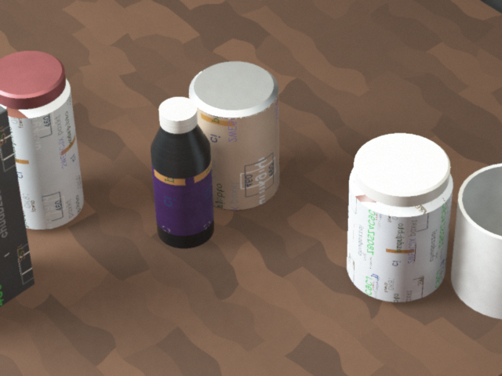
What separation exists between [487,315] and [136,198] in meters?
0.320

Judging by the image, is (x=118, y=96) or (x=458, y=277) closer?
(x=458, y=277)

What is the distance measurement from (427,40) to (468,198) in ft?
1.011

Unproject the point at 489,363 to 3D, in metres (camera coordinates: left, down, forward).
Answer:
(-0.183, 0.135, 1.197)

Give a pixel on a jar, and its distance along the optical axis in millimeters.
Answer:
(399, 217), 1178 millimeters

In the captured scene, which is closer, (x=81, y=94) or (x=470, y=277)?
(x=470, y=277)

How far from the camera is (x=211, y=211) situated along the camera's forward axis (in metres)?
1.291

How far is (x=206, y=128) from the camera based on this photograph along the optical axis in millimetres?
1275

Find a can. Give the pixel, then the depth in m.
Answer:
(239, 131), 1.268 m

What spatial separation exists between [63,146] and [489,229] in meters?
0.355

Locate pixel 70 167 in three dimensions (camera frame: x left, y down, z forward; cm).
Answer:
(14.9, -1.7, 128.5)

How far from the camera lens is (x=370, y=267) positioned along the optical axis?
48.17 inches

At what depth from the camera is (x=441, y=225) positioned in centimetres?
120.2

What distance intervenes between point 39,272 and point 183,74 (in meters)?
0.285

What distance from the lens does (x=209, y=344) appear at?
47.90 inches

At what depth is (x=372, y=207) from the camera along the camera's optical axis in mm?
1184

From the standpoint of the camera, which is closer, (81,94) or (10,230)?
(10,230)

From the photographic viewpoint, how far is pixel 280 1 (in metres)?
1.562

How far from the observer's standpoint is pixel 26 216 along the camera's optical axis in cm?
130.2
